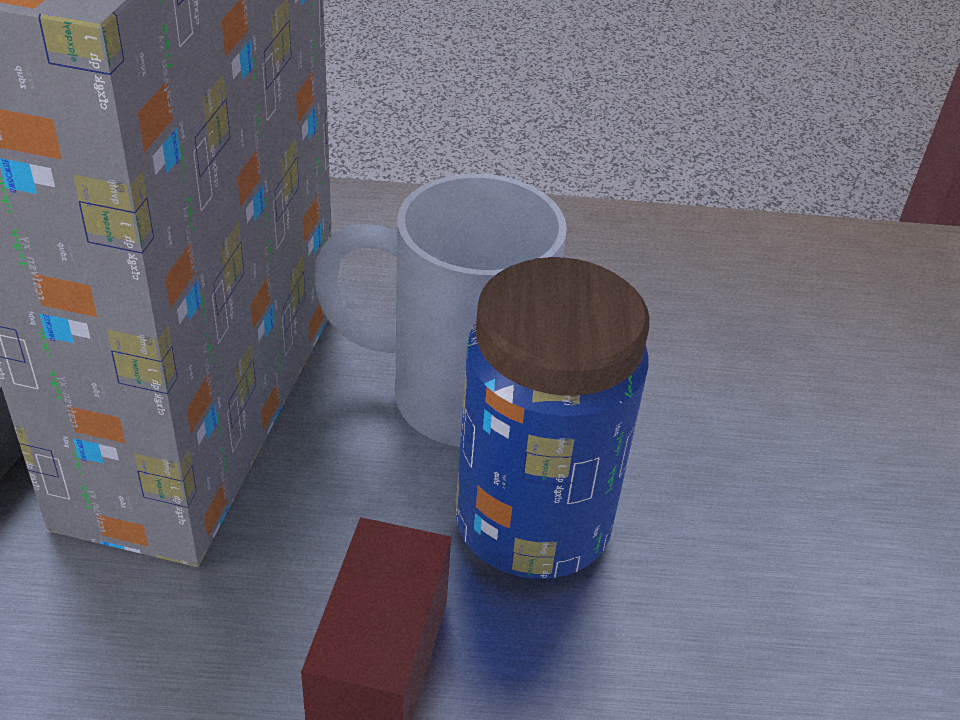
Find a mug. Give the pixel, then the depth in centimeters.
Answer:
[438, 289], 43.7 centimeters

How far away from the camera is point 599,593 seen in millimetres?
441

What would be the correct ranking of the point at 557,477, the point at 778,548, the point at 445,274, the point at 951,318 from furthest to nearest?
the point at 951,318 → the point at 778,548 → the point at 445,274 → the point at 557,477

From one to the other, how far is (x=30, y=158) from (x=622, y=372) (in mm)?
191

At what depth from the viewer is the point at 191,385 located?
393 mm

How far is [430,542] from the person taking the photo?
0.405m

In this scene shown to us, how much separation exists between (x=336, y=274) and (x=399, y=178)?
1231 mm

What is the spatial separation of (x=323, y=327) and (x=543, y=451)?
0.187 meters

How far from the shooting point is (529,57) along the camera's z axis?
1.983 meters

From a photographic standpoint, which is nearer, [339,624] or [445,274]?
[339,624]

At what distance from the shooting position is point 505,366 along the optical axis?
1.228 ft

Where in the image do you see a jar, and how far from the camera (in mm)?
(549, 414), 376 mm

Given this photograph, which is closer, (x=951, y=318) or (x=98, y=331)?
(x=98, y=331)

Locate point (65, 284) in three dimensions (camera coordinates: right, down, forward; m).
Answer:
(-0.127, -0.023, 0.350)

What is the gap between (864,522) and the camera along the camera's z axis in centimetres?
47.5

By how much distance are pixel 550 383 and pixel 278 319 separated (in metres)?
0.149

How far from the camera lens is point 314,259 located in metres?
0.504

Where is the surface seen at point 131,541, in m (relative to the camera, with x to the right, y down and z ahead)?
(-0.133, 0.069, 0.437)

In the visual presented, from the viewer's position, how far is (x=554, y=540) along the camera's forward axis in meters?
0.421
